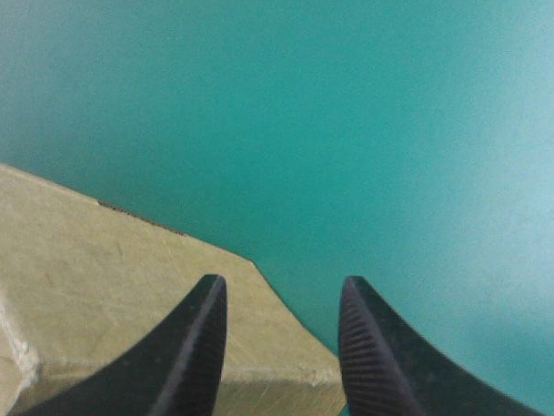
| the spot at 266,331 distance from lens | 220 millimeters |
| d(the spot at 104,91, the spot at 266,331) | 327 millimeters |
| nearer item, the spot at 280,277 vs the spot at 502,144 | the spot at 502,144 |
| the spot at 90,149 camera distance | 427 millimeters |
| depth of the spot at 492,215 | 225 millimeters |
| the spot at 90,149 ↔ the spot at 492,215 distance | 353 millimeters |
| lens-to-spot at 104,91 distance | 442 millimeters |
